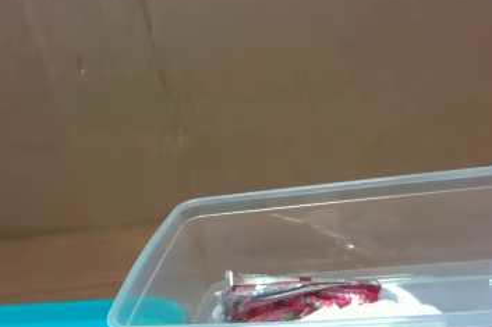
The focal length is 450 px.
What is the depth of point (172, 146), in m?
0.610
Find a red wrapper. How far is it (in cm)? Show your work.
Pixel: (261, 298)
Edge pixels: (223, 297), (359, 304)
Apparent size = sqrt((359 - 223)**2 + (304 - 297)**2) = 136 px
Real size ~ 10.9 cm
Distance = focal length * real size / apparent size = 450 * 10.9 / 136 = 36.1 cm
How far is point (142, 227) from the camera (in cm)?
65.9
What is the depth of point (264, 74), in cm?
55.4
